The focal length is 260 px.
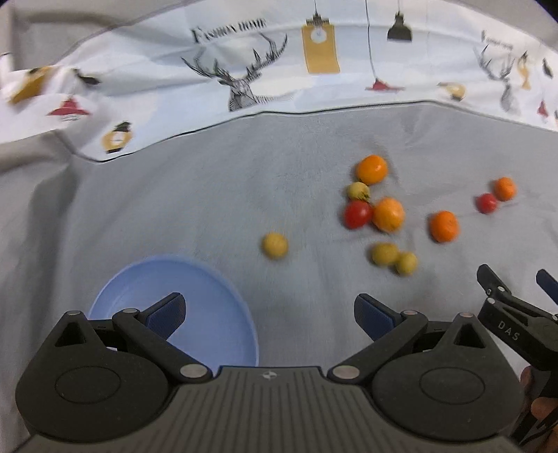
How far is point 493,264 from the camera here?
0.789 feet

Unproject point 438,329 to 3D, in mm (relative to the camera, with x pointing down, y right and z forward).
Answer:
(36, 63, 79)

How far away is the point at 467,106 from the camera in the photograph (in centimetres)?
33.5

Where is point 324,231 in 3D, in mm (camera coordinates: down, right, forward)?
(-2, 57, 281)

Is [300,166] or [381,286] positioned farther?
[300,166]

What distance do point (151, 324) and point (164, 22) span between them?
0.442m

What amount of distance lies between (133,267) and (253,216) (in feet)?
0.479

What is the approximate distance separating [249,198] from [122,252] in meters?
0.171

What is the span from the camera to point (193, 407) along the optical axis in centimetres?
4.6

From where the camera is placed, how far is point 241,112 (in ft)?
1.171

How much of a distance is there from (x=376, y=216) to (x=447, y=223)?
0.089 meters

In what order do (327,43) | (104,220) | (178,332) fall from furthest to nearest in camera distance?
(327,43) → (104,220) → (178,332)

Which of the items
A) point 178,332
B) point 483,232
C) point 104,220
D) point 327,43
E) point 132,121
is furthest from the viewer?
point 132,121

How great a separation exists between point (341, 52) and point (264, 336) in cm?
46.7

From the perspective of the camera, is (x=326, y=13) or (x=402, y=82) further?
(x=402, y=82)

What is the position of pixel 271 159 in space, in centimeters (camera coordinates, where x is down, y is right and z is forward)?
(-9.5, -0.1, 32.5)

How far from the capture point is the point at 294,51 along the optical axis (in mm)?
376

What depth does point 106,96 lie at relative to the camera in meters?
0.354

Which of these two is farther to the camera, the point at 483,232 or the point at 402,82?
the point at 402,82

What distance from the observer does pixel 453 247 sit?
25.7 centimetres

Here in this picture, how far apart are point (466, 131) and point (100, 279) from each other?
59.2 centimetres

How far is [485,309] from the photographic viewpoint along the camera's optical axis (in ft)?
0.480

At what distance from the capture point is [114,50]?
29.9 centimetres
